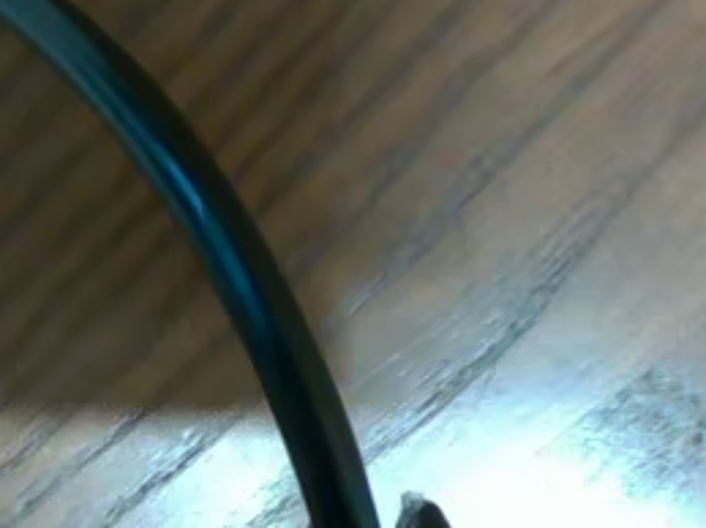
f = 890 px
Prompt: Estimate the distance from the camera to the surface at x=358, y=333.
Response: In camera coordinates, the surface at x=358, y=333 has a depth of 11.5 centimetres.

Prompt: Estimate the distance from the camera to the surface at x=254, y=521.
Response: In camera coordinates, the surface at x=254, y=521 has a depth of 12.0 centimetres.

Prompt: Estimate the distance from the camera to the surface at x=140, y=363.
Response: In camera coordinates, the surface at x=140, y=363 has a depth of 11.4 centimetres.

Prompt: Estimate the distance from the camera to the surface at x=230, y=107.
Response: In camera coordinates, the surface at x=230, y=107 has a depth of 10.7 centimetres.

